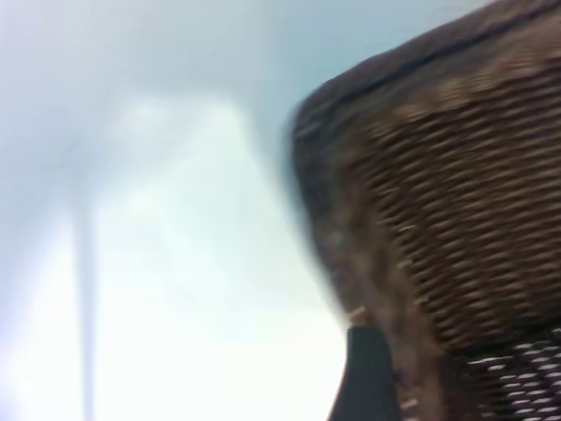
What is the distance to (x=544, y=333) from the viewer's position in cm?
30.8

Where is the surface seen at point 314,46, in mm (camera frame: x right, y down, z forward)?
(20, -96, 283)

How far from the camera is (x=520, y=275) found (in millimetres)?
303

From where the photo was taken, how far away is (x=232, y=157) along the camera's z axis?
0.969 feet

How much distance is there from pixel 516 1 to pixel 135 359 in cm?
31.4

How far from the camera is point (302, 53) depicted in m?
0.284

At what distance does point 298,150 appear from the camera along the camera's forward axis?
0.293m

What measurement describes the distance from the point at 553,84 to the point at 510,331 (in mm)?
152

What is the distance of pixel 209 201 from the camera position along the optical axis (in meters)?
0.300

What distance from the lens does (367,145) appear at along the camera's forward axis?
0.293 meters

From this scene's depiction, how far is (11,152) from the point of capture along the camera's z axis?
297 mm

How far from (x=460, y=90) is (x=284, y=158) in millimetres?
111

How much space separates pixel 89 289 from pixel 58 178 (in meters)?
0.070

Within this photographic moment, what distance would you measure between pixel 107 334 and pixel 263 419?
0.113 m

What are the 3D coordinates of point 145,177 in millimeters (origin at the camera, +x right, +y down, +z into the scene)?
(-81, -20, 299)

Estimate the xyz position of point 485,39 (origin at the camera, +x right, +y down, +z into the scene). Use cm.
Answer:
(11.8, -9.9, 28.0)

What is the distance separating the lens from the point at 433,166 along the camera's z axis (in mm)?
293
